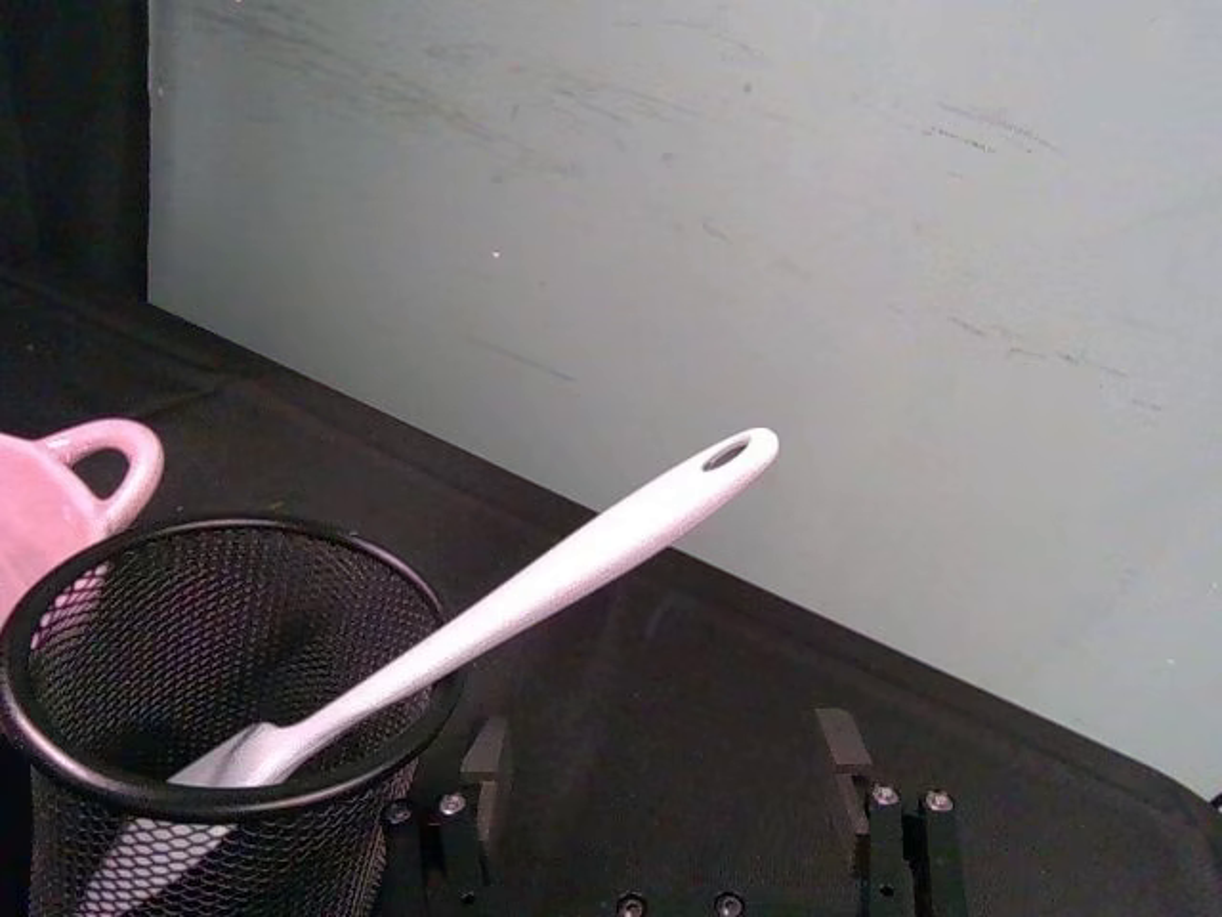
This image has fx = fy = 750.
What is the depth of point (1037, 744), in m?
0.383
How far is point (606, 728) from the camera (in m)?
0.315
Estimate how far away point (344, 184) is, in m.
0.762
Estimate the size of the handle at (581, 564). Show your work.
Real size ≈ 13.0 cm
Endpoints: (302, 751), (774, 436)
Size in the image = √((774 - 302)² + (751 - 436)²) = 567 px
